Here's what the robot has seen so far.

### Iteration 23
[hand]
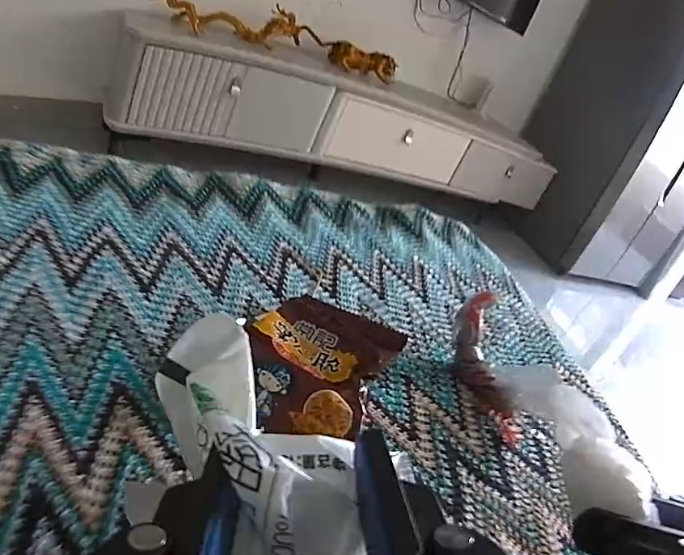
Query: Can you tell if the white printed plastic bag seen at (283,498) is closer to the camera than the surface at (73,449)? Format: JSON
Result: {"answer": true}
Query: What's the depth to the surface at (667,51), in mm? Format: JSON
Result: {"answer_mm": 1600}

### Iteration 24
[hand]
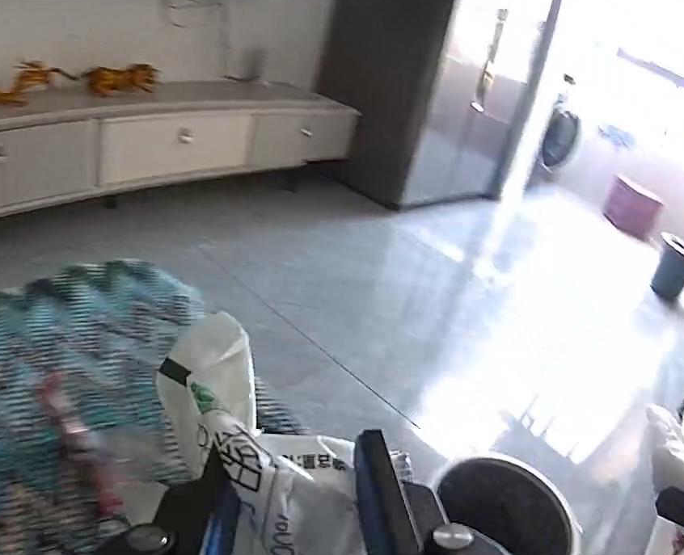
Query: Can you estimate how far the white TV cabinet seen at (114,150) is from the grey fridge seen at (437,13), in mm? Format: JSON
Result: {"answer_mm": 1345}
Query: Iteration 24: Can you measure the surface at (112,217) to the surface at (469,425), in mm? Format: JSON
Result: {"answer_mm": 1292}
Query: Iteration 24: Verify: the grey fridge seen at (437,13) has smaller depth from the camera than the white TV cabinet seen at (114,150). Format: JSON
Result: {"answer": false}
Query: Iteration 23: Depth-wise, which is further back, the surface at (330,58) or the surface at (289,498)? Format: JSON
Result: {"answer": "surface at (330,58)"}
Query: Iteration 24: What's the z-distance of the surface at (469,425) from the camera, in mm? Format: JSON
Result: {"answer_mm": 1133}
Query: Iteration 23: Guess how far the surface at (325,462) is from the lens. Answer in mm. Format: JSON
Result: {"answer_mm": 114}
